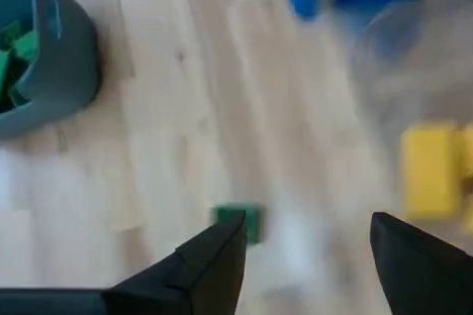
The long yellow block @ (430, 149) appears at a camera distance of 22.4 cm.
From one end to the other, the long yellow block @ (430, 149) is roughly 6.7 cm.
